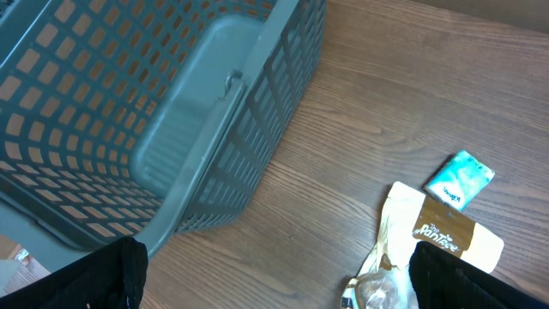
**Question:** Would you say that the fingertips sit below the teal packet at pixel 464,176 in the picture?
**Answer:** yes

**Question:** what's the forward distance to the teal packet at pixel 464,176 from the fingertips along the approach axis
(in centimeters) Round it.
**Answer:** 26 cm

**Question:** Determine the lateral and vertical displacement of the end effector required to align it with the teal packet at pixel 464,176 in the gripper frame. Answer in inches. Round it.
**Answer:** right by 10 in, then down by 5 in

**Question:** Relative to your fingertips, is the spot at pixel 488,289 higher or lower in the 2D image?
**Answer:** lower

